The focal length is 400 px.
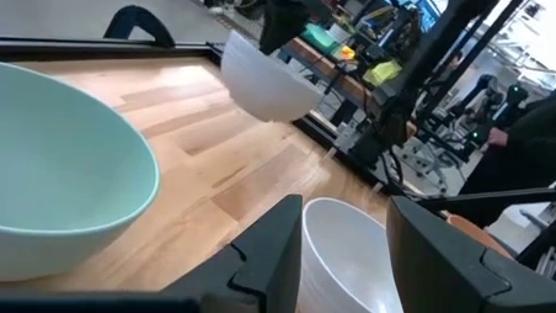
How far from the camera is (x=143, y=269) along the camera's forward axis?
302mm

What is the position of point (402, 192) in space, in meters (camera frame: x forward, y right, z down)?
(0.756, 0.243, 0.070)

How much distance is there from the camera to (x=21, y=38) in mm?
431

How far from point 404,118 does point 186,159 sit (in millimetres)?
427

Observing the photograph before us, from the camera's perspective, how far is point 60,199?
0.304 meters

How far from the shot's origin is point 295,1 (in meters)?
0.542

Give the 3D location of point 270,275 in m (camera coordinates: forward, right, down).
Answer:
(0.065, -0.001, 0.019)

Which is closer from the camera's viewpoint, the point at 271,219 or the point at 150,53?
the point at 271,219

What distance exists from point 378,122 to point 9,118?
1.898 feet

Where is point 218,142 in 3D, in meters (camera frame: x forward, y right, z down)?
(0.532, -0.077, -0.019)

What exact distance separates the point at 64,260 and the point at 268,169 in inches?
13.82

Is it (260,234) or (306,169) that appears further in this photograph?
(306,169)

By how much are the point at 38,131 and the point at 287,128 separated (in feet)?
1.569

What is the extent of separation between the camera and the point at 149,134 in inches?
17.85

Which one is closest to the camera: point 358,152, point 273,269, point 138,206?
point 273,269

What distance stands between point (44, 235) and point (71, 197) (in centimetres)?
12.3

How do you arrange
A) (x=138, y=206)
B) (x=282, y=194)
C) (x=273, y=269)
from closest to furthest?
(x=273, y=269), (x=138, y=206), (x=282, y=194)

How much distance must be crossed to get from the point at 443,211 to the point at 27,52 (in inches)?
26.90

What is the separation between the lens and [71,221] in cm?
29.9

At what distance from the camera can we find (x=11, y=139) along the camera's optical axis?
0.289 metres

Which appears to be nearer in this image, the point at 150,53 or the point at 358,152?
the point at 150,53

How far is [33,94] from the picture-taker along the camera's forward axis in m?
0.286

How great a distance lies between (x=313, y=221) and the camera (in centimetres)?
39.7
